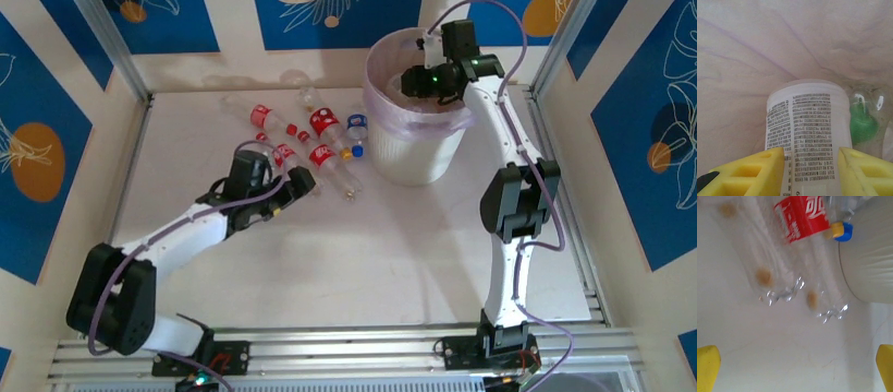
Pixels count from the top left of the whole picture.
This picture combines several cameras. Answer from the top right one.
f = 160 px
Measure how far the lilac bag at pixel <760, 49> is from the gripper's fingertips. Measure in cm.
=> 7.9 cm
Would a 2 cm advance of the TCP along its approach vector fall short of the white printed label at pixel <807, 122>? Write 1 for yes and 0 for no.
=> 0
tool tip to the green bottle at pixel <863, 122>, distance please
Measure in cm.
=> 8.6 cm
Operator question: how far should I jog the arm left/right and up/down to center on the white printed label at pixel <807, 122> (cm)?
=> left: 0.2 cm, then up: 1.7 cm
